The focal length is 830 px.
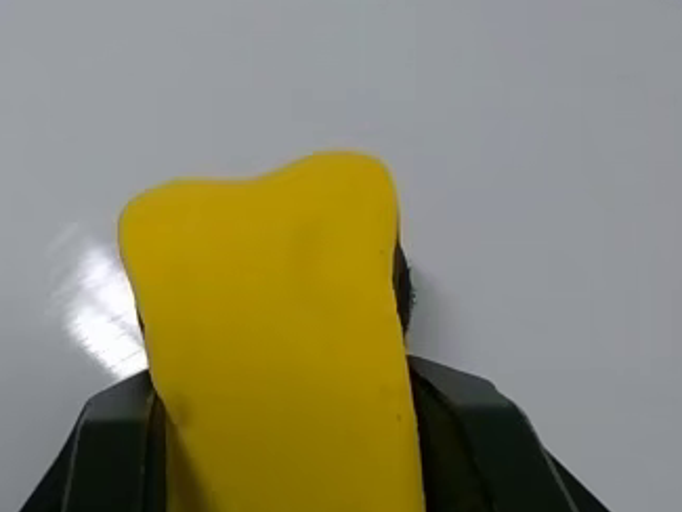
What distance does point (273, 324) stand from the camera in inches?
3.64

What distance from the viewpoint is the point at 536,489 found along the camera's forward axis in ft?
0.238

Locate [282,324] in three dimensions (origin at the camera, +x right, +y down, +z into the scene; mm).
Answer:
(-7, 8, 92)

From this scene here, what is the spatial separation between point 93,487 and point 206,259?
3.5 cm

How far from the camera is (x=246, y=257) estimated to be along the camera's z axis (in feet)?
0.319

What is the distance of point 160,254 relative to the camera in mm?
97

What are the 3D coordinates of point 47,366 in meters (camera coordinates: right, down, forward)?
(-0.044, 0.016, 0.118)

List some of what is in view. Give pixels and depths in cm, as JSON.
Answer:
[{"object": "eraser", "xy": [286, 448], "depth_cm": 8.4}]

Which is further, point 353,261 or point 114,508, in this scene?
point 353,261

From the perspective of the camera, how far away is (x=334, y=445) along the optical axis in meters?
0.084

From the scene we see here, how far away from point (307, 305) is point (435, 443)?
0.067 feet

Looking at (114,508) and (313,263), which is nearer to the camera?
(114,508)

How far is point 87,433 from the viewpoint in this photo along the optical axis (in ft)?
0.257

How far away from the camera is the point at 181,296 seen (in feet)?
0.309

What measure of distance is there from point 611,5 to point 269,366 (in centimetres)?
8.8

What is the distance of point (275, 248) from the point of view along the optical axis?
0.098 metres
